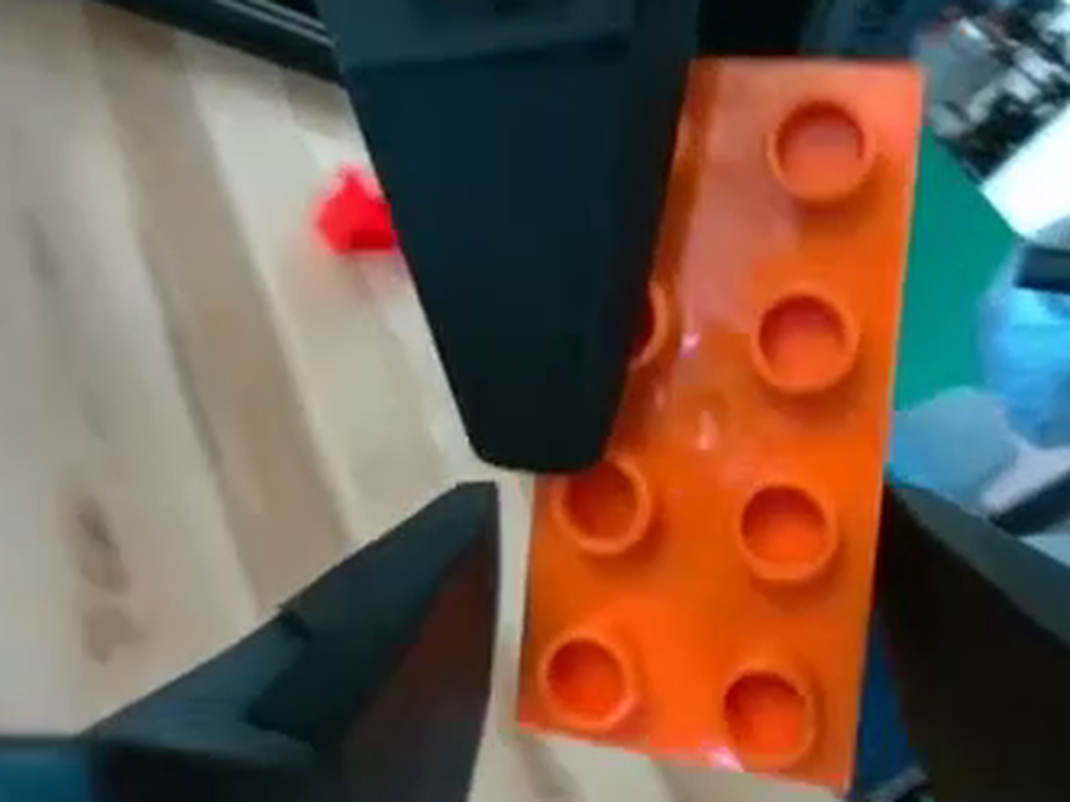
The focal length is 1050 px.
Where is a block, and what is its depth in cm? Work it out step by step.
Position in the image: (735, 441)
Edges: (681, 762), (753, 60)
Span in the image = √((753 − 681)² + (762 − 60)²) = 706 px
True span ≈ 6.3 cm
Distance = focal length × true span / span in the image = 1050 × 6.3 / 706 = 9.4 cm
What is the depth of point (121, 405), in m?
0.31
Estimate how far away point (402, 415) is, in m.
0.39
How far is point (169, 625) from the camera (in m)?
0.27
